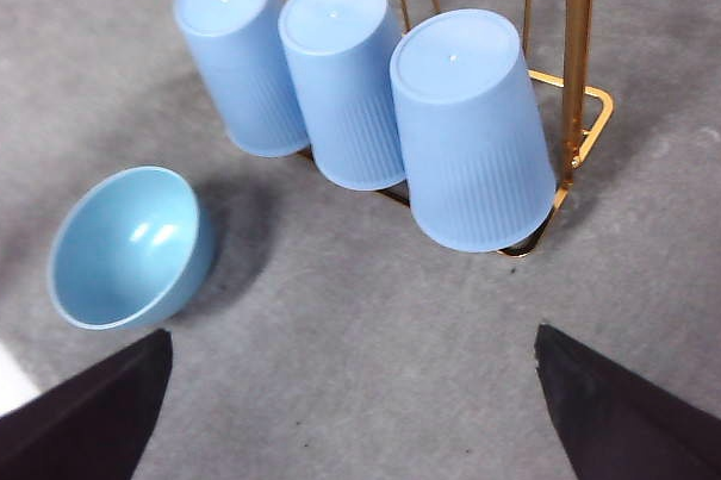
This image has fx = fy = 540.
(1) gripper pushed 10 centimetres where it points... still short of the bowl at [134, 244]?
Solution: yes
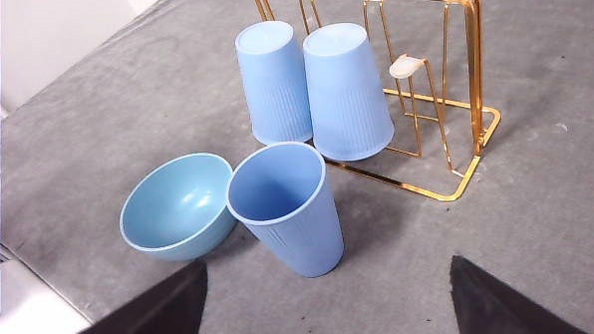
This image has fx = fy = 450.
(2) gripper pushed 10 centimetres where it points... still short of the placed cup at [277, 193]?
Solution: yes
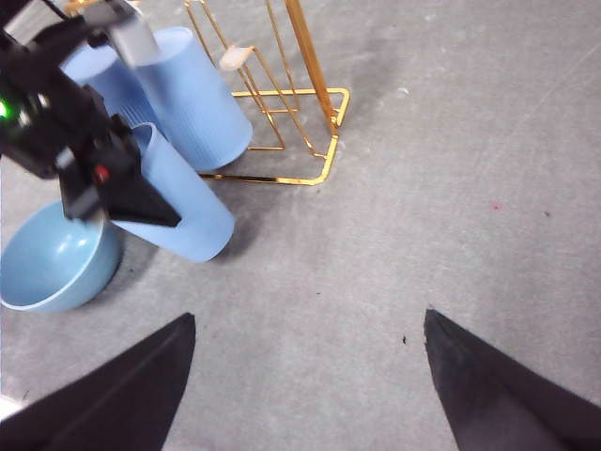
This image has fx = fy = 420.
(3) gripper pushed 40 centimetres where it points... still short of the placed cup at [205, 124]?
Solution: no
